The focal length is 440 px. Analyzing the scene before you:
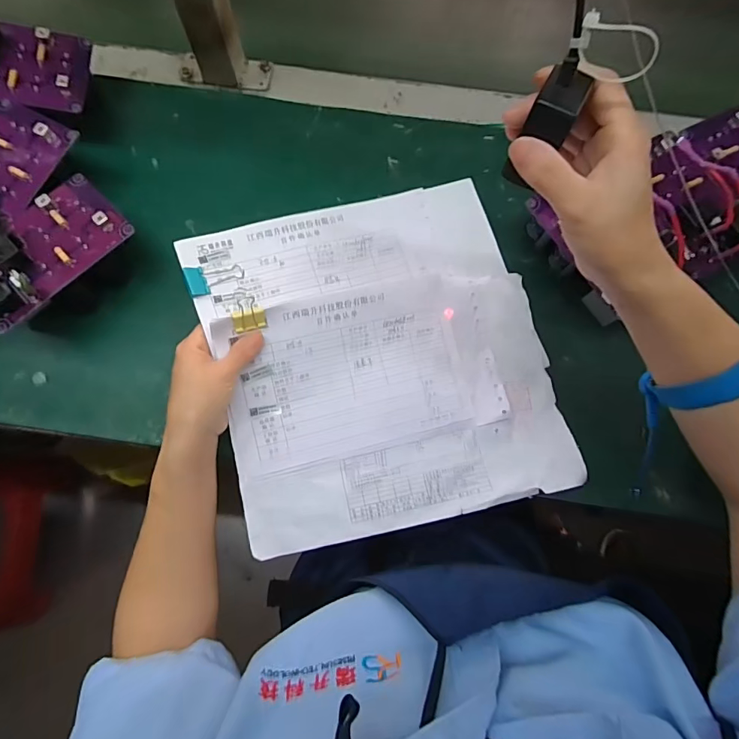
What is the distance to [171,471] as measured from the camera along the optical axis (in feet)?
1.071

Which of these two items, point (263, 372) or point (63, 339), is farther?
point (63, 339)

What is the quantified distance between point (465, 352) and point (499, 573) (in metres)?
0.190

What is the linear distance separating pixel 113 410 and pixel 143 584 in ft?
0.521

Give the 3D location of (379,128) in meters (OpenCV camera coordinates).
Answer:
(0.011, -0.264, 0.488)

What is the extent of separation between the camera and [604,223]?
227mm

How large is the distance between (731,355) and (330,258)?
303 mm

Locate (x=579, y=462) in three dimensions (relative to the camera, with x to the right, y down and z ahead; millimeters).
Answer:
(183, 81, 388)

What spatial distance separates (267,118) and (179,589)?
18.61 inches

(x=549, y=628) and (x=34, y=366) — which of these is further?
(x=34, y=366)

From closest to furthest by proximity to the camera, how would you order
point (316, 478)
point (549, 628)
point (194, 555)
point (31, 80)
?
point (549, 628)
point (194, 555)
point (316, 478)
point (31, 80)

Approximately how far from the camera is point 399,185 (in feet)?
1.565

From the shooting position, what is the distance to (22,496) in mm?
931

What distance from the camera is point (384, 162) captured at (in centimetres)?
47.9

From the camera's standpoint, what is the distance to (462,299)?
41.6cm

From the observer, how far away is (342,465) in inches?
15.27

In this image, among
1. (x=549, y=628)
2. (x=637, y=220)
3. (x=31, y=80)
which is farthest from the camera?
(x=31, y=80)

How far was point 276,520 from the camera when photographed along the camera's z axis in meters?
0.372

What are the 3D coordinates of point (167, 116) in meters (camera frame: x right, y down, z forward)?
(-0.222, -0.279, 0.490)

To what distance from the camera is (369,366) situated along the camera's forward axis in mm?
402

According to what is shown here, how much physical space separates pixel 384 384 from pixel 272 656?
220mm

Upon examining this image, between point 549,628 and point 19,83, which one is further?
point 19,83

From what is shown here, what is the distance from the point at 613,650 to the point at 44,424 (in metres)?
0.469
